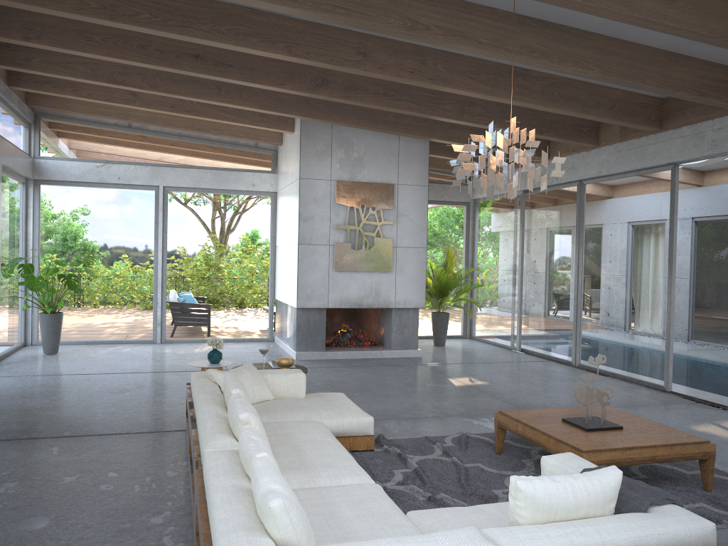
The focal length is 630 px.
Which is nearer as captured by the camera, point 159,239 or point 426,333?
point 159,239

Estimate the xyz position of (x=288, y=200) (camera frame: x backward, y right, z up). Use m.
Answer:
(-10.07, -1.20, 1.15)

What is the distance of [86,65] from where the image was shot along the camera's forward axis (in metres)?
7.84

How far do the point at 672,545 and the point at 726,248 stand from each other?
11070 mm

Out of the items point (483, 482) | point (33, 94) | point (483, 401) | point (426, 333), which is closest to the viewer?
point (483, 482)

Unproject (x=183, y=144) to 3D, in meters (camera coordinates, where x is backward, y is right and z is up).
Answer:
(-10.83, -3.11, 2.20)

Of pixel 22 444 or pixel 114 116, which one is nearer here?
pixel 22 444

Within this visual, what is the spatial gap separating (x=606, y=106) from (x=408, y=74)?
245 centimetres

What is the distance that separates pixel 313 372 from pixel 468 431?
124 inches

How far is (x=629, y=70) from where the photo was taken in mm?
5976

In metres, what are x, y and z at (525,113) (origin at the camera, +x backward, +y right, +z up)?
(-8.31, 2.13, 2.10)

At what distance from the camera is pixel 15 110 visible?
914 centimetres

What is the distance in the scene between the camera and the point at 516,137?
13.5 feet

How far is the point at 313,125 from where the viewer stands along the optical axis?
30.5ft

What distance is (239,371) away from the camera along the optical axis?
517 centimetres

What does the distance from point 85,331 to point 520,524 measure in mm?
9568

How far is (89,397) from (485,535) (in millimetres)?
5390

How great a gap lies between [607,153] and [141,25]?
599cm

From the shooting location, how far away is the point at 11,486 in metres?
4.04

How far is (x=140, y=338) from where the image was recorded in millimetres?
10722

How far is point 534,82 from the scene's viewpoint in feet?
23.0

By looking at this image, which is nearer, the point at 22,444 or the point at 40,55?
the point at 22,444

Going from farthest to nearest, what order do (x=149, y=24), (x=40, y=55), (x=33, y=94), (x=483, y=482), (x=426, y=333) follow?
(x=426, y=333) → (x=33, y=94) → (x=40, y=55) → (x=149, y=24) → (x=483, y=482)
